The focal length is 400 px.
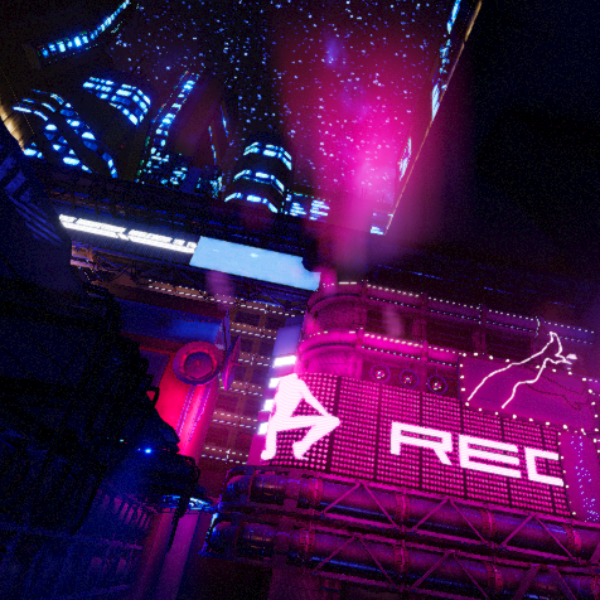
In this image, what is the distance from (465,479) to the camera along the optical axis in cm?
2443

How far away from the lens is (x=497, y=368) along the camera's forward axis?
2896 centimetres

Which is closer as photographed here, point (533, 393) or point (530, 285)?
point (533, 393)

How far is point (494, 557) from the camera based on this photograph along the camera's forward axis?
67.5ft

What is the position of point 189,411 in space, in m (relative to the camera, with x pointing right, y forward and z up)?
(-9.18, 34.18, -9.41)

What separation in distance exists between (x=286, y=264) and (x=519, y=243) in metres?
46.5

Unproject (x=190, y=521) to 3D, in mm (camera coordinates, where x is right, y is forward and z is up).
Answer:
(-8312, 31109, -17042)

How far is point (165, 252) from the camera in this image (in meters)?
40.8

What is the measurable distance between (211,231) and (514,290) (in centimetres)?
3351

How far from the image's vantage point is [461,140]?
2159 inches

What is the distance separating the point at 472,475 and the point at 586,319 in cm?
1942

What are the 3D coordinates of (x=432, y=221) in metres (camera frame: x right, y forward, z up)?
(22.29, 66.51, 13.06)

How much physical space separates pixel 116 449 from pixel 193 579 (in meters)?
25.1

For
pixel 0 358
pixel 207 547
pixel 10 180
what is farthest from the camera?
pixel 207 547

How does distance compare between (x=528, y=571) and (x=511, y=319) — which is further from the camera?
(x=511, y=319)

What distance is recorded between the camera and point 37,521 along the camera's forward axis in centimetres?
517

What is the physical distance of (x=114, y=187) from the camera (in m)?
42.8

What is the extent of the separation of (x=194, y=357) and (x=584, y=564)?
30.2 metres

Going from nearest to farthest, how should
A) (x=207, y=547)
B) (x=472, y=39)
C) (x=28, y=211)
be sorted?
(x=28, y=211)
(x=207, y=547)
(x=472, y=39)

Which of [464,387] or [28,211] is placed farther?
[464,387]

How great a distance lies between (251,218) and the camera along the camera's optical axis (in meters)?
41.7

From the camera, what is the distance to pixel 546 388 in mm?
28465

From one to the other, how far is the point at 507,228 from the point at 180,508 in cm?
6623
